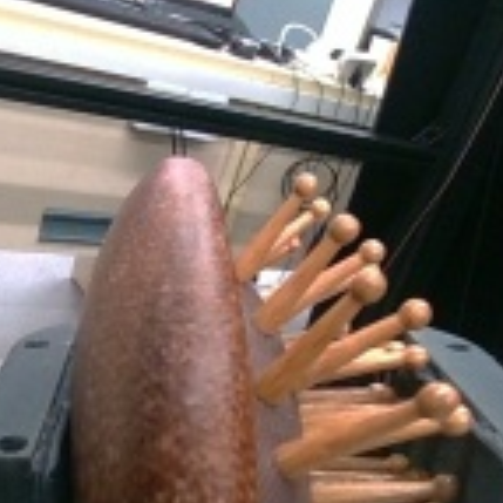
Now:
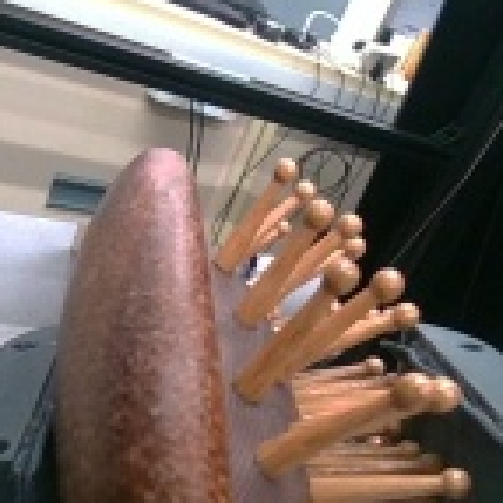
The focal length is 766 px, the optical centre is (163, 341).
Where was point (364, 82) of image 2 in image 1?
[343, 90]
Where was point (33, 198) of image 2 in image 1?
[26, 234]
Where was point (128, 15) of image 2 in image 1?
[102, 48]
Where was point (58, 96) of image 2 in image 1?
[39, 133]
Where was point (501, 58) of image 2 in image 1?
[474, 56]
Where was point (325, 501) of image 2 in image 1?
moved
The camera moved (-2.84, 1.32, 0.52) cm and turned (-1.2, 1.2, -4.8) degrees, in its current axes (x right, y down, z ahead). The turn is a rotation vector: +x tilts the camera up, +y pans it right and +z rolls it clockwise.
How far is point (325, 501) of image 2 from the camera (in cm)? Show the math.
Match in image 1: it moved, so can't triangulate
Depth by eye: about 9.5 cm
